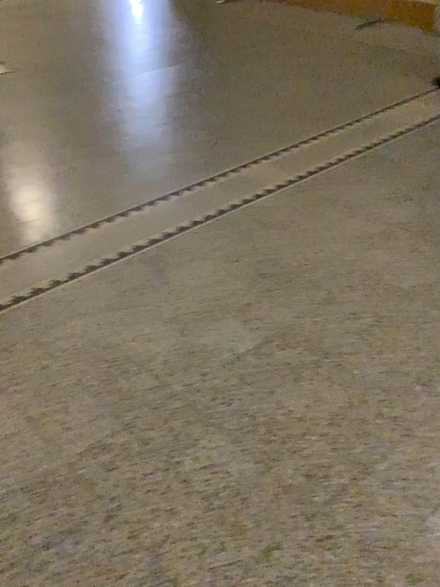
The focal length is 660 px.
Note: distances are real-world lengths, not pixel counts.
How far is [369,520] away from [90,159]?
267 cm

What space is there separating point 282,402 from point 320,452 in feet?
0.74

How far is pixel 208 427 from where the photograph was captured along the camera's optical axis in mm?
1990

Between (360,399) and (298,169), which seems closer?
(360,399)

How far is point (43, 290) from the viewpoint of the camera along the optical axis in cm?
264

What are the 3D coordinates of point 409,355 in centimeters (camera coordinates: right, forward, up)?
(65, 223, -21)

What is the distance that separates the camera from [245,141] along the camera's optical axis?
12.8 ft

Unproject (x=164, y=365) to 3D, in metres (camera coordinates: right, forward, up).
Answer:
(-0.19, 2.24, -0.24)

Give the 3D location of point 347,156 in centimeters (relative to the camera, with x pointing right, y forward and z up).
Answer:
(72, 368, 77)

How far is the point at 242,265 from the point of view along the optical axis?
2.75 meters

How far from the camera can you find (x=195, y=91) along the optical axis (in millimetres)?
4686

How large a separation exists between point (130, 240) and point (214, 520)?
5.06 feet

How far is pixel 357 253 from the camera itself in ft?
9.20

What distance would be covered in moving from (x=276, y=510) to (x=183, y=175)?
85.9 inches

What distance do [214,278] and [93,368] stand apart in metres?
0.68

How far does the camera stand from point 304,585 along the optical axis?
5.10ft

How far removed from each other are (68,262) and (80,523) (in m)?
1.35

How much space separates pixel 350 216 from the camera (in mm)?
3094

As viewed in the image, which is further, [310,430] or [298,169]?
[298,169]

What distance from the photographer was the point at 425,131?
156 inches
